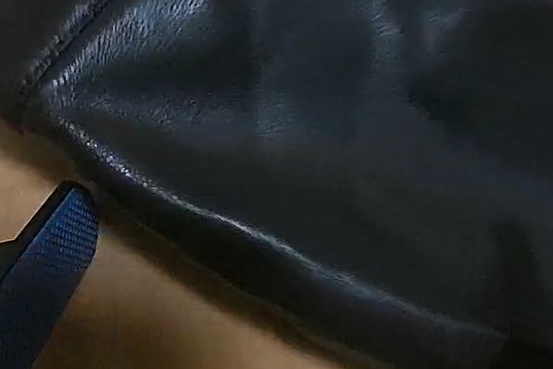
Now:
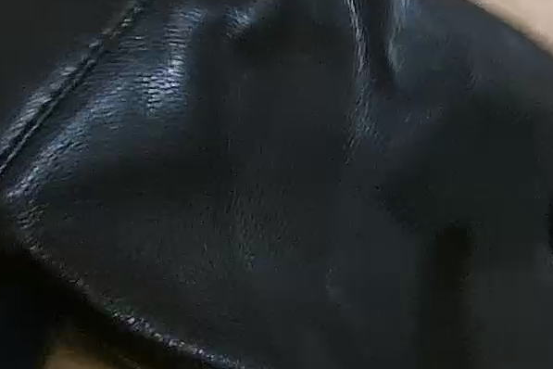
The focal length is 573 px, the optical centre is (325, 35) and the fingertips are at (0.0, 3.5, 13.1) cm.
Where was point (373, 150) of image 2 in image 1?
[400, 47]
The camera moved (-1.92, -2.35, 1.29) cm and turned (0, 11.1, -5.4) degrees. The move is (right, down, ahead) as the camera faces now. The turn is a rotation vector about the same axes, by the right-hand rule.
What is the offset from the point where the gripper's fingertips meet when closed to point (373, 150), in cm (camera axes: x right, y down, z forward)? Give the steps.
In image 1: (400, 47)
Lens distortion: small
Corrected for the turn = (400, 47) rotated by (0, -11.1, 5.4) degrees = (287, 49)
Parallax in y = 49 − 150 = -101 px
Pixels from centre = 49 − 35 = 14 px
Depth = (focal length × move down − pixels from centre × move ahead) ÷ parallax = (573 × (-2.35) − 14 × 1.29) ÷ (-101) = (-1346.55 − 18.06) ÷ (-101) = -1364.61 ÷ (-101) = 13.5 cm
Right of the camera = (x − centre x) × depth ÷ focal length = (373 − 325) × 13.5 ÷ 573 = 1.1 cm
Down from the camera = (y − centre y) × depth ÷ focal length = (150 − 35) × 13.5 ÷ 573 = 2.7 cm
From the fingertips = (right, down, depth) − fingertips = (1.1, 2.7, 13.5) − (0.0, 3.5, 13.1) = (1.1, -0.8, 0.4) cm
Between the fingers? maybe
